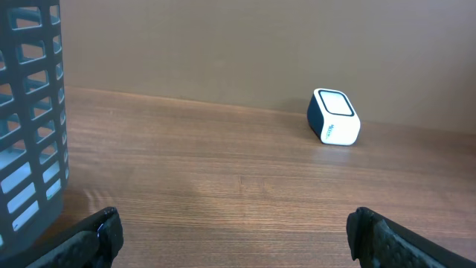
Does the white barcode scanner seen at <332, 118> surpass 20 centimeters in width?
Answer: No.
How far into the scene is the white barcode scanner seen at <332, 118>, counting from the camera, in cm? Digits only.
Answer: 51.5
